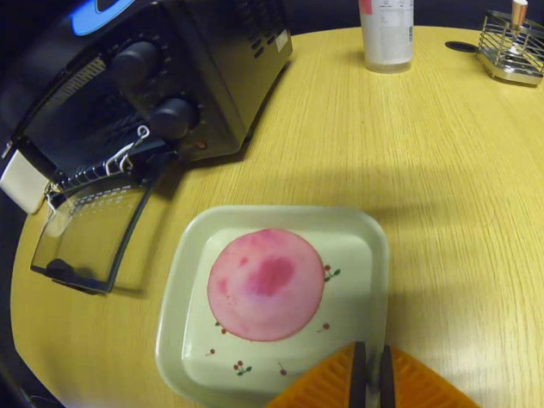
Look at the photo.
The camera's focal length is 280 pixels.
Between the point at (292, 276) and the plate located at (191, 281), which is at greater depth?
the plate located at (191, 281)
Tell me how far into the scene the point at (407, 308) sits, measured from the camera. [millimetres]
About 139 mm.
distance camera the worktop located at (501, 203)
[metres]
0.152 m, roughly.
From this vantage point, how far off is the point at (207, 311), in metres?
Around 0.185 m.
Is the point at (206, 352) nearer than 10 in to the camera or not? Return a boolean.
true
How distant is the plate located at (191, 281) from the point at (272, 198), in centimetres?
I'd say 9.7 cm.
